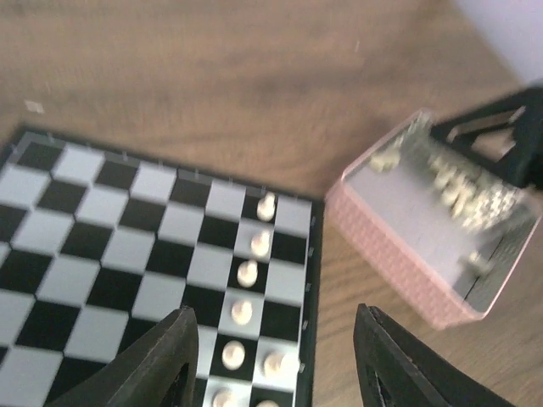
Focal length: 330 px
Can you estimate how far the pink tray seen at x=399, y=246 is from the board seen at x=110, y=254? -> about 23.6 cm
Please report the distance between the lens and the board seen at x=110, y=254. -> about 25.3 cm
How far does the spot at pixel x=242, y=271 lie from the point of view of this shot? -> about 26.6 cm
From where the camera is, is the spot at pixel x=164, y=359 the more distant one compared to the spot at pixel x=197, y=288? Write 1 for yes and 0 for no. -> 0
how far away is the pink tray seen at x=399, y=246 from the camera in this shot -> about 28.8 cm
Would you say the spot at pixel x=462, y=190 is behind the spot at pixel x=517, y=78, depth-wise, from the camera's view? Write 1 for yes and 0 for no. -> 0
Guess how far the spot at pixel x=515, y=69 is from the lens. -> about 62.6 cm
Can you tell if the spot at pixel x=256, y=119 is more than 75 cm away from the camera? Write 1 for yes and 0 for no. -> 0
